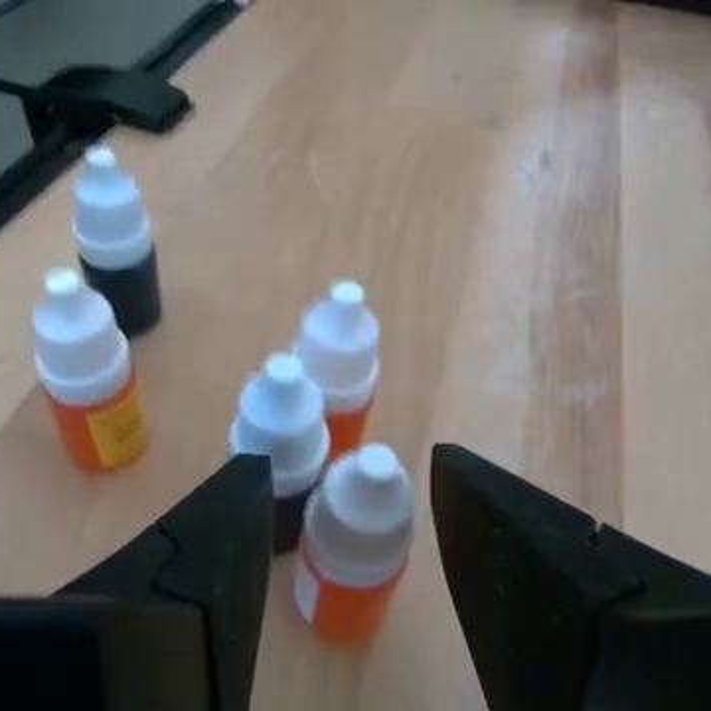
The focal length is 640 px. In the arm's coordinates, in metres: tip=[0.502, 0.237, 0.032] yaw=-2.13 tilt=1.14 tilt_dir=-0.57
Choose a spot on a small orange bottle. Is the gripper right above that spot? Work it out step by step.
Small orange bottle: pixel (356, 532)
Going straight down, the gripper lands at: (338, 557)
Error right in the picture ≈ -0.001 m
Error up in the picture ≈ -0.014 m, after correcting for the viewing angle (in raw pixels, the point is above the landing spot)
Picture right, in the arm's axes = (cos(yaw), sin(yaw)) = (cos(-2.13), sin(-2.13)) = (-0.531, -0.848)
Picture up, in the arm's axes = (-sin(yaw), cos(yaw)) = (0.848, -0.531)
Move = error right × picture right + error up × picture up = -0.001 × (-0.531, -0.848) + (-0.014) × (0.848, -0.531) = (-0.011, 0.008) m
Target = tip + move = (0.502, 0.237) + (-0.011, 0.008) = (0.491, 0.245) m
Length of the move = √((-0.011)² + 0.008²) = 0.014 m
Lined up (within 0.02 m)? 0.014 < 0.02, so yes
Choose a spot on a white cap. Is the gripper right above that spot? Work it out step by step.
White cap: pixel (111, 216)
Going straight down, the gripper lands at: (338, 557)
Error right in the picture ≈ -0.052 m
Error up in the picture ≈ 0.060 m
Picture right, in the arm's axes = (cos(yaw), sin(yaw)) = (cos(-2.13), sin(-2.13)) = (-0.531, -0.848)
Picture up, in the arm's axes = (-sin(yaw), cos(yaw)) = (0.848, -0.531)
Move = error right × picture right + error up × picture up = -0.052 × (-0.531, -0.848) + 0.060 × (0.848, -0.531) = (0.078, 0.012) m
Target = tip + move = (0.502, 0.237) + (0.078, 0.012) = (0.580, 0.249) m
Length of the move = √(0.078² + 0.012²) = 0.079 m
Lined up (within 0.02 m)? 0.079 ≥ 0.02, so no
